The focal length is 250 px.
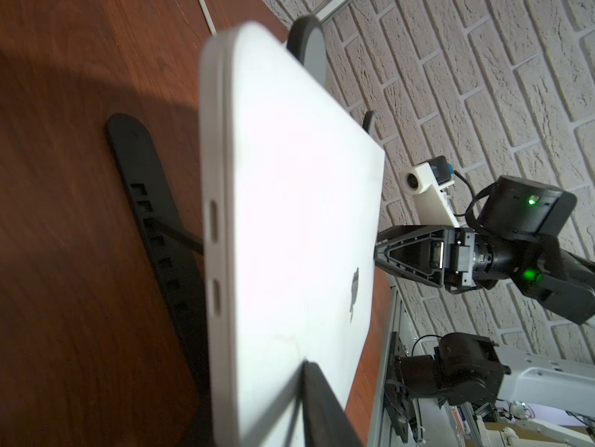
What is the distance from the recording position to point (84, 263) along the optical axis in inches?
4.49

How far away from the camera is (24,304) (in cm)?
9.1

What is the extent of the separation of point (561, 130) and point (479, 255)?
454 mm

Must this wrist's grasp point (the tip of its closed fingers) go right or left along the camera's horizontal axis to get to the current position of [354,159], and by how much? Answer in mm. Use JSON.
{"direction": "right", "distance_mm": 38}

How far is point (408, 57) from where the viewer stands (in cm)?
65.8

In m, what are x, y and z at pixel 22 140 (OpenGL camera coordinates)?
(-0.133, 0.038, -0.108)

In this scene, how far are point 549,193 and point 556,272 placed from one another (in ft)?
0.295

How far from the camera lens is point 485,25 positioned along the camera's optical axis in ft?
1.937

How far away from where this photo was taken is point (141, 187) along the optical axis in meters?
0.152

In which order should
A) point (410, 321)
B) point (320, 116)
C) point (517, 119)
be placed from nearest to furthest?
point (320, 116) → point (517, 119) → point (410, 321)

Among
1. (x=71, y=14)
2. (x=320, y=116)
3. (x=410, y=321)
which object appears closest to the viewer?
(x=320, y=116)

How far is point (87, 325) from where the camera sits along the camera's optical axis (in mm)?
108

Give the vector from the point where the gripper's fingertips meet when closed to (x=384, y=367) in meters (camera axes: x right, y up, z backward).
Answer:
(0.151, -0.170, -0.331)

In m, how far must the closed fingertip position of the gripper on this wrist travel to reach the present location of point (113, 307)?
0.090

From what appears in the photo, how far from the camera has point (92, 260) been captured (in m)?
0.118

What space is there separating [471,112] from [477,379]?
20.76 inches

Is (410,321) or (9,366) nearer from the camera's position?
(9,366)

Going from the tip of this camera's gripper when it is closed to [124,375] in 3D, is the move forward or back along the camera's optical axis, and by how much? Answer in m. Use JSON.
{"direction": "forward", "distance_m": 0.021}

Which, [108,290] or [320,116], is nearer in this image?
[320,116]

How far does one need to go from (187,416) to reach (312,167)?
14.9 cm

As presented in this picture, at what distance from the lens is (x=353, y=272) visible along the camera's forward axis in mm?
142

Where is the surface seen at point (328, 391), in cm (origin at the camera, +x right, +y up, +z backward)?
(0.9, -4.8, -7.7)

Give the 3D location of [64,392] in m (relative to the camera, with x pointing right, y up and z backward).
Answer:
(-0.099, -0.067, -0.094)

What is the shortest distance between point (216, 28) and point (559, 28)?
0.666m

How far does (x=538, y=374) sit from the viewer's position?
1.294 ft

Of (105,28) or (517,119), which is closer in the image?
(105,28)

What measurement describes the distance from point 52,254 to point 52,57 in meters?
0.111
